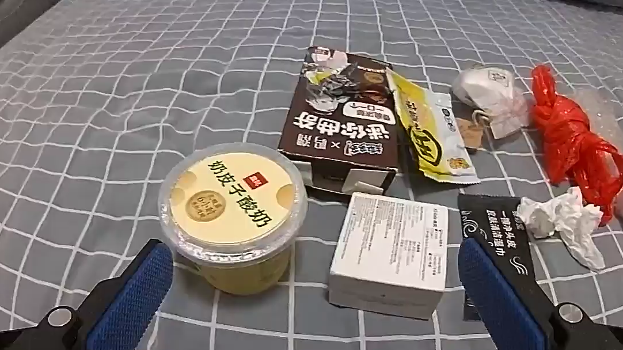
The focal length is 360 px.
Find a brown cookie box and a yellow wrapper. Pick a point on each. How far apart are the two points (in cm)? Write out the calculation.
Brown cookie box: at (343, 119), depth: about 28.9 cm
Yellow wrapper: at (433, 130), depth: about 31.8 cm
Difference in the image plane: about 8.7 cm
Depth difference = 31.8 - 28.9 = 2.9 cm
Distance = sqrt(difference in the image plane^2 + depth difference^2) = sqrt(8.7^2 + 2.9^2) = 9.2 cm
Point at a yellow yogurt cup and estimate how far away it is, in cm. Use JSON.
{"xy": [233, 215], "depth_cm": 18.9}
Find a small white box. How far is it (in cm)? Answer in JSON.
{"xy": [390, 255], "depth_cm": 20.6}
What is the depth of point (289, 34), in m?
0.509
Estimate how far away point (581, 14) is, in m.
0.725
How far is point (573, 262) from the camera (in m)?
0.222
